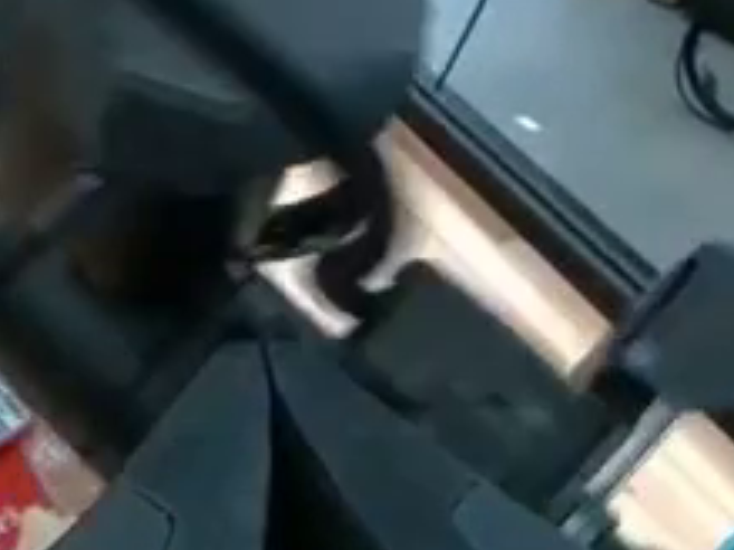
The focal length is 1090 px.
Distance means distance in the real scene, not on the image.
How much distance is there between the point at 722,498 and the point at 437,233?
185 mm

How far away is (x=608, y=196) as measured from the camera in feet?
6.82

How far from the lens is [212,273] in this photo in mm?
196

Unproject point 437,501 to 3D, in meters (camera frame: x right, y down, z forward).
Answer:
(0.004, 0.015, 0.074)

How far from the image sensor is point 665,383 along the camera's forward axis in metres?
0.23

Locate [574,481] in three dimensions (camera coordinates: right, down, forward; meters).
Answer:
(0.038, 0.039, 0.222)

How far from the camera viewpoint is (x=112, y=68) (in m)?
0.17

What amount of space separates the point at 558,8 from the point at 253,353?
8.518 ft

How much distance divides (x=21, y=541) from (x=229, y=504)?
364mm

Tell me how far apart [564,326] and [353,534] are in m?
0.50

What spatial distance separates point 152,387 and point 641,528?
0.33m

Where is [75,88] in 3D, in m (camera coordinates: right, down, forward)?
(-0.047, -0.030, 0.169)

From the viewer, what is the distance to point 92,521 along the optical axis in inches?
2.65

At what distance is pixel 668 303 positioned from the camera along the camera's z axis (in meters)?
0.24

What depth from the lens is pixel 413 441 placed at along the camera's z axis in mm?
84

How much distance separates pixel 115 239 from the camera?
0.19 meters

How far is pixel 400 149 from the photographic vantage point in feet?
2.13

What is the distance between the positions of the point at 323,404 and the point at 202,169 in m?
0.09
